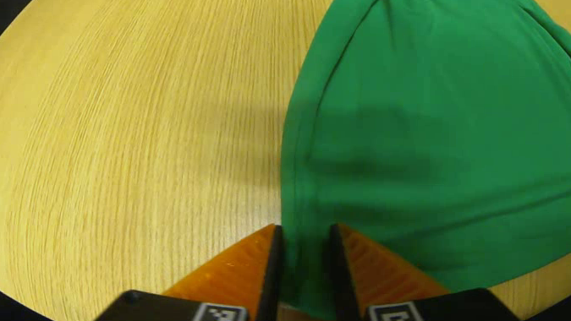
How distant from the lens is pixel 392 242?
0.128 m

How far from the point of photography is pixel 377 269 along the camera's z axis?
0.095m

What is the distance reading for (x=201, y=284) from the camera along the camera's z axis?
89 millimetres

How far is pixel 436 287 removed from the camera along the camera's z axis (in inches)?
3.12

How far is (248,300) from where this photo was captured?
82mm
